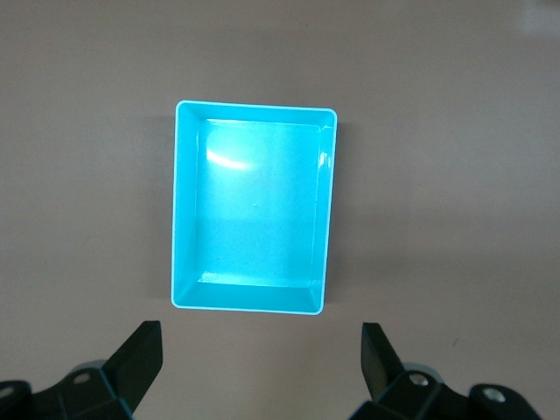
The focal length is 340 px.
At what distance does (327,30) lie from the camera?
1.931 feet

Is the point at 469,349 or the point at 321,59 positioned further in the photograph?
the point at 469,349

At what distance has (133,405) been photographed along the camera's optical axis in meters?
0.12

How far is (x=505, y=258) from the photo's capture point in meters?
0.64

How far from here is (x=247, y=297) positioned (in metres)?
0.58

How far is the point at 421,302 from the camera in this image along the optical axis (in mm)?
646

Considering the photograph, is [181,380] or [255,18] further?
[181,380]

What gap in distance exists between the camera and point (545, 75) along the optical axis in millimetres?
606

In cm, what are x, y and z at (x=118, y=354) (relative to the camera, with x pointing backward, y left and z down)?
(-12.0, 5.9, 5.1)

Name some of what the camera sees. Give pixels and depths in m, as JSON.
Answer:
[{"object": "blue container", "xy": [254, 210], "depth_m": 0.621}]

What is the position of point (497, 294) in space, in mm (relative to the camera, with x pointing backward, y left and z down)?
(-648, -414, 156)

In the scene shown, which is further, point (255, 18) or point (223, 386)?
point (223, 386)

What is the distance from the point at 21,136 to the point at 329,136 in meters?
0.54

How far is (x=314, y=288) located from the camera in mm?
590

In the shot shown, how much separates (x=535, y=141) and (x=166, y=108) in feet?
2.21

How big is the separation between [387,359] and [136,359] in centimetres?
9.2

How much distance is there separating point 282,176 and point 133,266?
32.2cm

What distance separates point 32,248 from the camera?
0.62m
